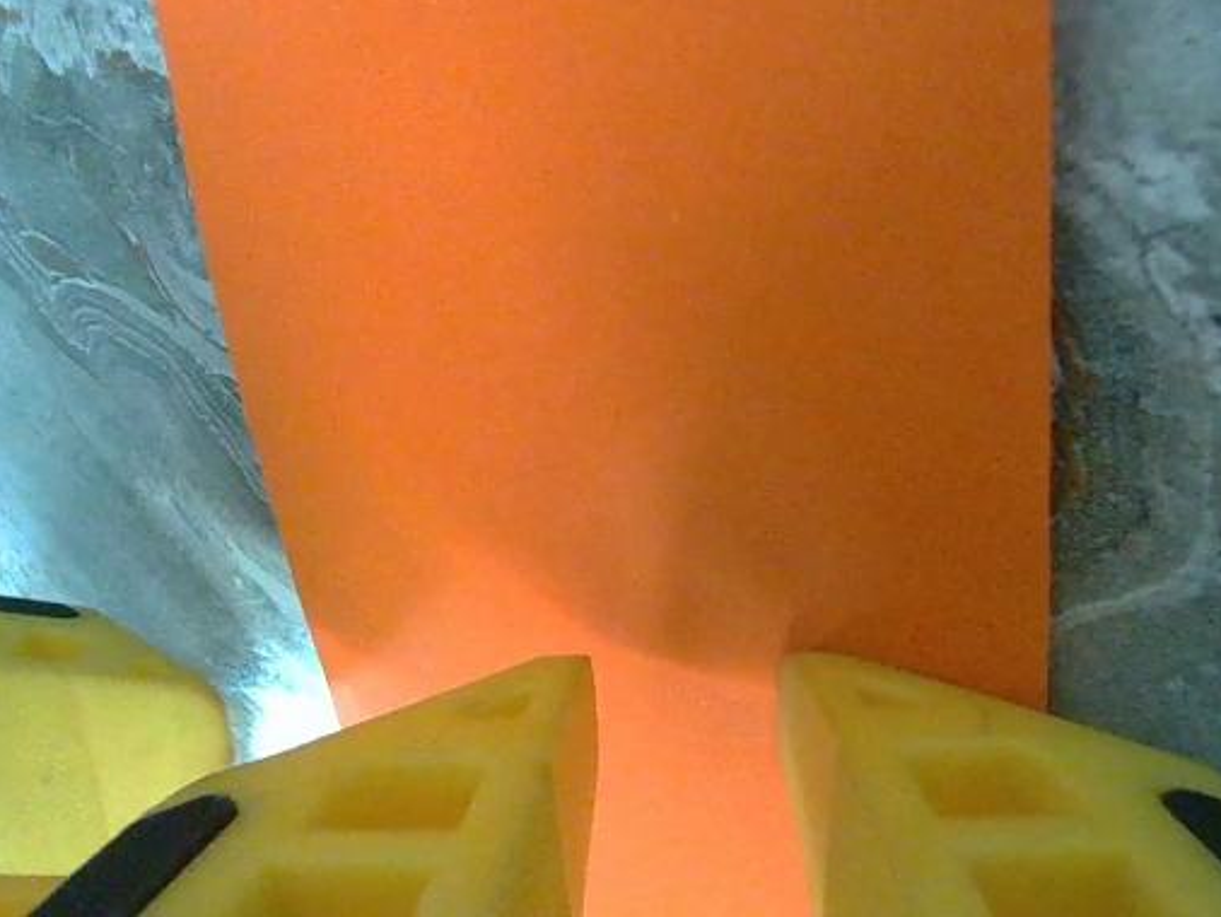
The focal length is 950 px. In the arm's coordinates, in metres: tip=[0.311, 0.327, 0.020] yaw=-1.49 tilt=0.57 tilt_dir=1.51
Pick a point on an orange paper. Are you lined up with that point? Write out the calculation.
Orange paper: pixel (609, 90)
Spot straight below the gripper: (721, 673)
Gap right in the picture ≈ -0.009 m
Gap up in the picture ≈ 0.057 m
Picture right, in the arm's axes = (cos(yaw), sin(yaw)) = (cos(-1.49), sin(-1.49)) = (0.081, -0.997)
Picture up, in the arm's axes = (-sin(yaw), cos(yaw)) = (0.997, 0.081)
Move = gap right × picture right + gap up × picture up = -0.009 × (0.081, -0.997) + 0.057 × (0.997, 0.081) = (0.056, 0.014) m
Goal = tip + move = (0.311, 0.327) + (0.056, 0.014) = (0.367, 0.341) m
Distance to move = √(0.056² + 0.014²) = 0.058 m
Lined up (within 0.02 m)? 0.058 ≥ 0.02, so no
